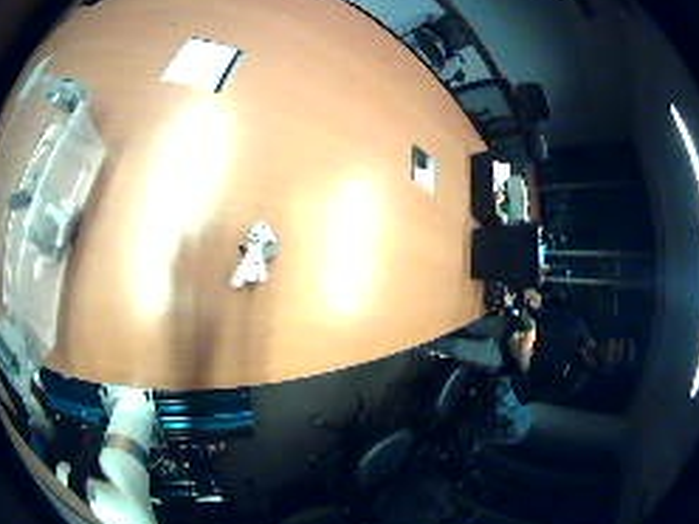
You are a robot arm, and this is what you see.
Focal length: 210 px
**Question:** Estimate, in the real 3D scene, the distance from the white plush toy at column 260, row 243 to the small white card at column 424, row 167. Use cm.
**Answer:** about 69.8 centimeters

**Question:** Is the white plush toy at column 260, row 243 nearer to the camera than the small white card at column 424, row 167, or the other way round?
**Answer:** the white plush toy

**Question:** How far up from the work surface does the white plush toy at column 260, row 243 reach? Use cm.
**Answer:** about 5.0 centimeters

